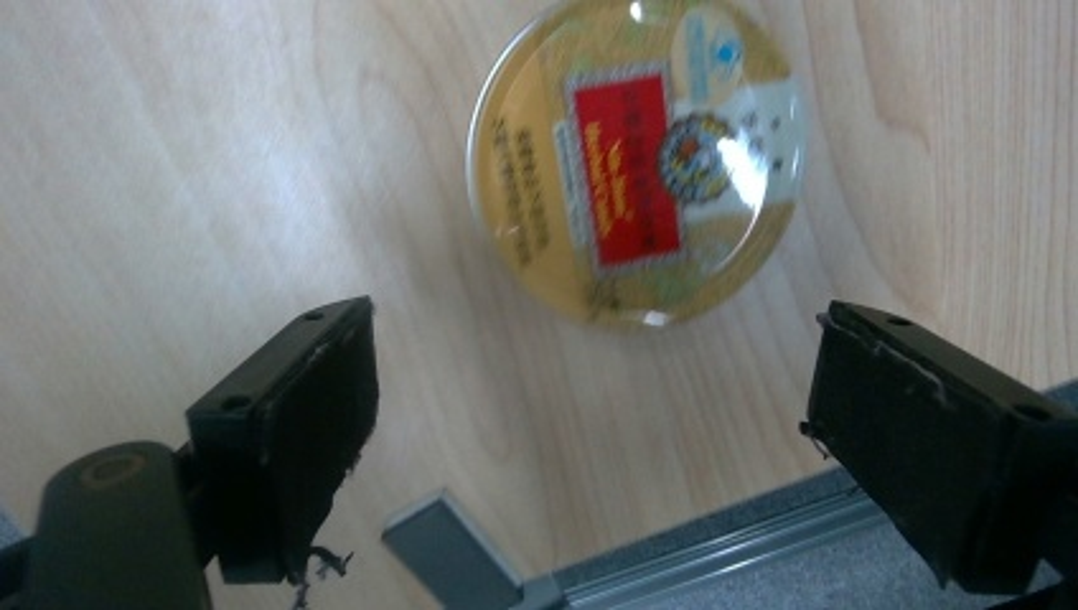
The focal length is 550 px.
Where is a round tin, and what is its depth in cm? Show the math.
Pixel: (639, 133)
Endpoints: (469, 163), (802, 163)
Apparent size = 802 - 469 = 333 px
True size: about 6.9 cm
Depth = focal length * true size / apparent size = 550 * 6.9 / 333 = 11.4 cm
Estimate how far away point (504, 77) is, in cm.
10.3
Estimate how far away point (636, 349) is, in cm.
15.0
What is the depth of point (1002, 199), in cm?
15.1
